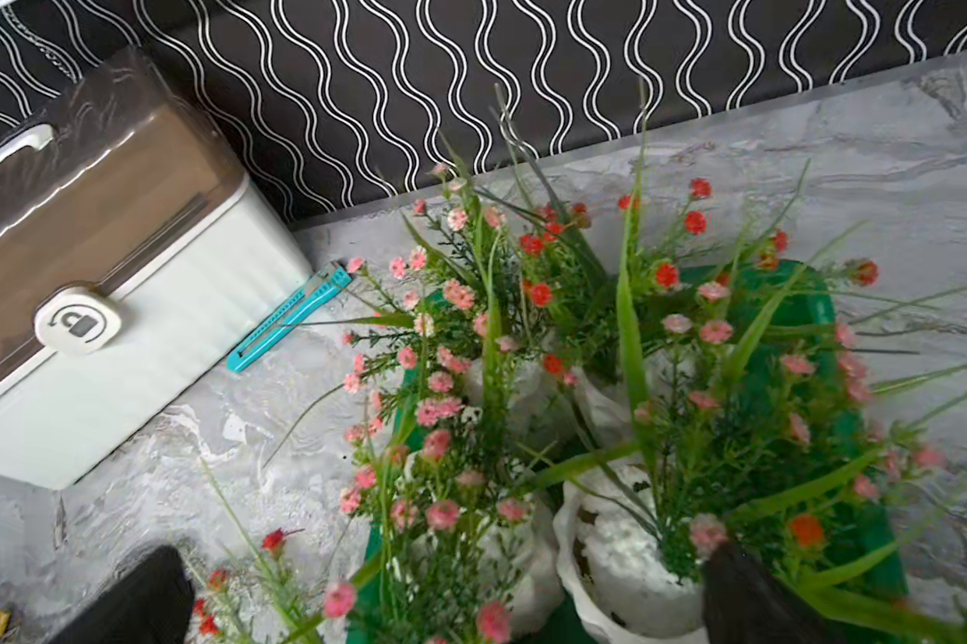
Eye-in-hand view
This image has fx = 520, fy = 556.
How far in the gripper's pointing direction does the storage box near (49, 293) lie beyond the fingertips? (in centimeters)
29.3
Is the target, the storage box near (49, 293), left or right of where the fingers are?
left
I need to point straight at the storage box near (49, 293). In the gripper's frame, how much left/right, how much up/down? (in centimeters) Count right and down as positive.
[-31.4, 10.2]
